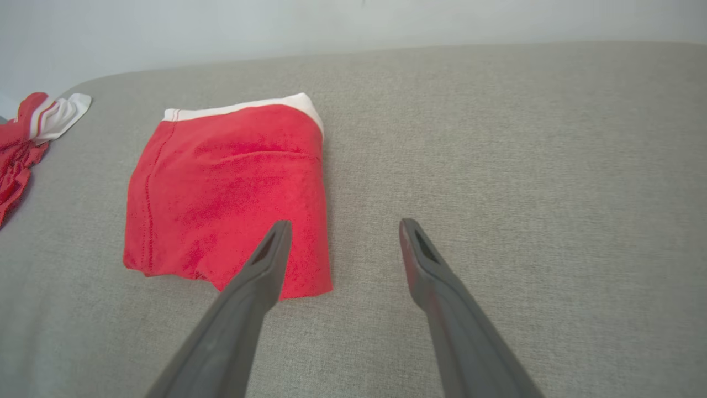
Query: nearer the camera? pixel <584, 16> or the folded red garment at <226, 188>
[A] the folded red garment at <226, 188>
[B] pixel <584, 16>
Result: [A] the folded red garment at <226, 188>
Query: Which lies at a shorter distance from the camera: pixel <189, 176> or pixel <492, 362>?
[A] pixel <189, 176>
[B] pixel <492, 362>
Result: [B] pixel <492, 362>
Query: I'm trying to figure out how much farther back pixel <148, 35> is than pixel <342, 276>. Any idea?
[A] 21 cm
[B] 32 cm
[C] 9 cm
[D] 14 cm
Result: [B] 32 cm
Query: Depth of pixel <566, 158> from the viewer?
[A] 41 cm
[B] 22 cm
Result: [B] 22 cm
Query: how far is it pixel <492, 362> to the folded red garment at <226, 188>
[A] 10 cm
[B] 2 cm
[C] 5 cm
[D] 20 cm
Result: [D] 20 cm
